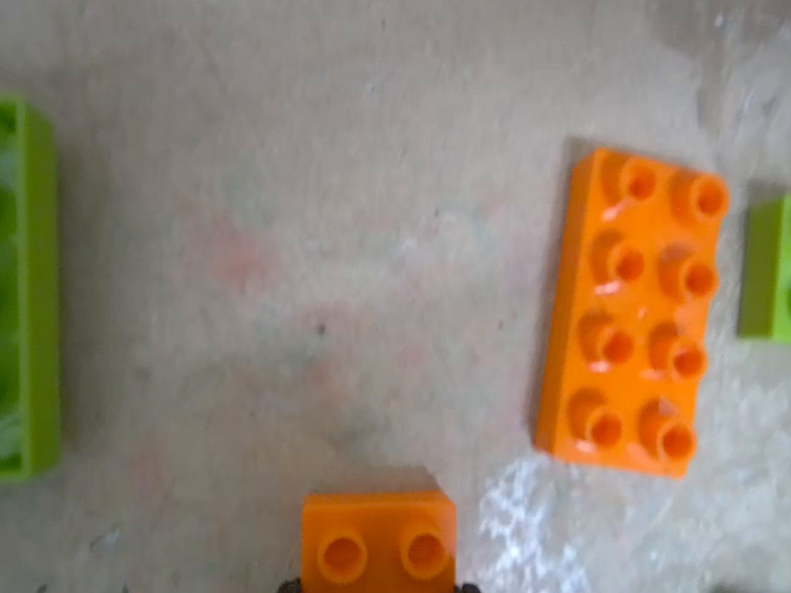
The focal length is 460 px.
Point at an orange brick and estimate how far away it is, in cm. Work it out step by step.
Position in the image: (647, 209)
Edges: (556, 301), (705, 322)
Size in pixels = √((705 − 556)² + (322 − 301)²) = 150 px
True size ≈ 3.3 cm
Depth = focal length × true size ÷ size in pixels = 460 × 3.3 ÷ 150 = 10.1 cm
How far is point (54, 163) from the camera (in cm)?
8.9
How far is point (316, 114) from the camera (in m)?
0.100
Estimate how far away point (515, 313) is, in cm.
10.6
